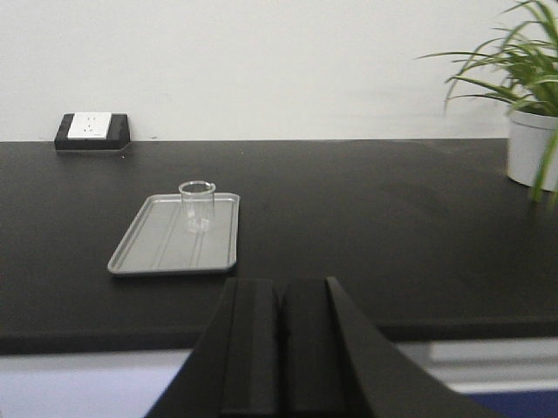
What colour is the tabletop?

Black, or very dark

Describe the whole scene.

A dark surface holds a shallow grey rectangular tray with a small clear, cup-like object on it. A black and white object sits near the back left, and a plant in a white pot stands at the right, with a pale wall behind. The dark, blurry gripper reaches in from the bottom of the view.

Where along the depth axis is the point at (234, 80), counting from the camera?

106.0 centimetres

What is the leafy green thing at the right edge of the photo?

A potted plant

